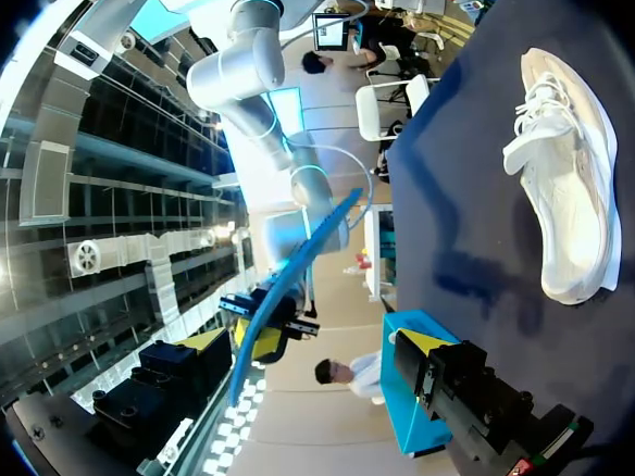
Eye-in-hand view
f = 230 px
Which has more distance from the camera: the surface at [345, 350] or the surface at [465, 296]?
=> In this photo, of the surface at [465, 296] and the surface at [345, 350], the more distant one is the surface at [345, 350].
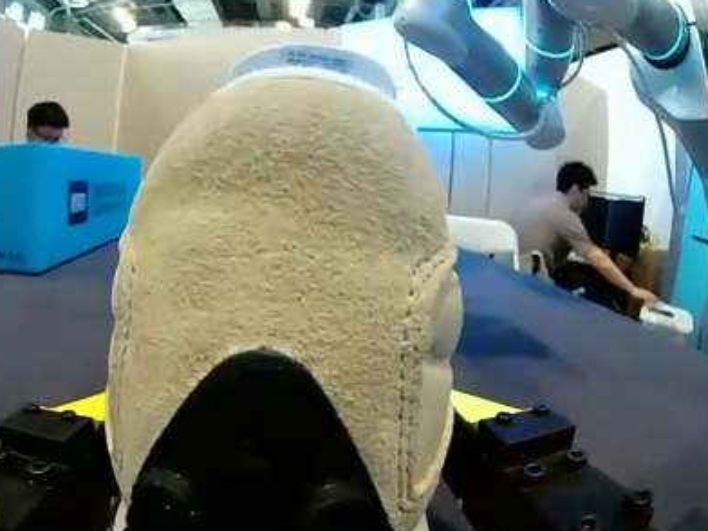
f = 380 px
Which has more distance from the camera: the surface at [11, 271] or the surface at [130, 185]?
=> In this photo, of the surface at [130, 185] and the surface at [11, 271], the more distant one is the surface at [130, 185].
